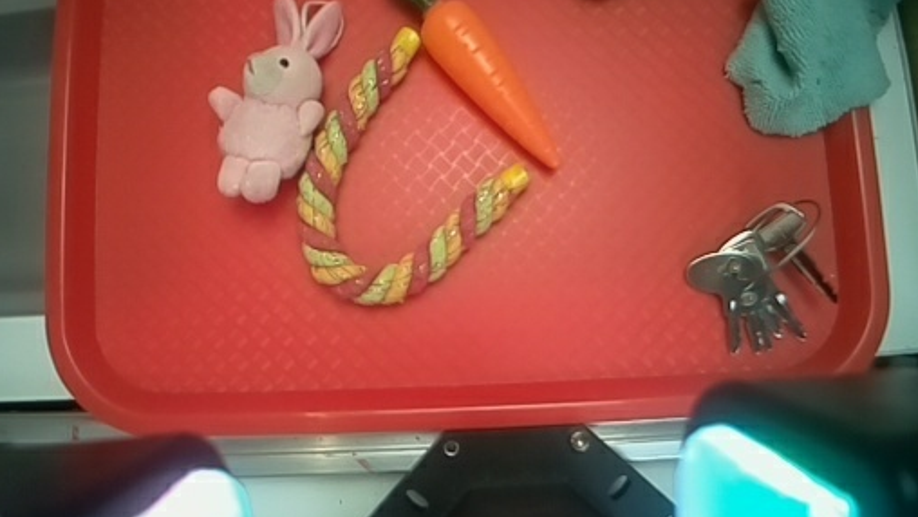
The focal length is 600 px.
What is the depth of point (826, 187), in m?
0.297
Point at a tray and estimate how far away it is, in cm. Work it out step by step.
Position in the image: (194, 342)
Opposite edges: (51, 149), (868, 114)
Apparent size = √((868 - 51)² + (149 - 114)²) = 818 px
Real size ≈ 41.1 cm
Depth = focal length · real size / apparent size = 600 · 41.1 / 818 = 30.1 cm
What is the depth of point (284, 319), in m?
0.292
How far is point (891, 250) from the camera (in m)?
0.295
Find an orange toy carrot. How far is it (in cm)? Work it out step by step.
Position in the image: (485, 76)
Opposite edges: (455, 80), (496, 42)
Apparent size = √((496 - 455)² + (80 - 42)²) = 56 px
Real size ≈ 2.7 cm
Depth = focal length · real size / apparent size = 600 · 2.7 / 56 = 28.9 cm
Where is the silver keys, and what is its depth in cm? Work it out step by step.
Position in the image: (756, 279)
Opposite edges: (737, 234), (804, 337)
Apparent size = √((804 - 737)² + (337 - 234)²) = 123 px
Real size ≈ 6.1 cm
Depth = focal length · real size / apparent size = 600 · 6.1 / 123 = 29.8 cm
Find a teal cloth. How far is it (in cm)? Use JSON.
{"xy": [815, 24], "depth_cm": 27.8}
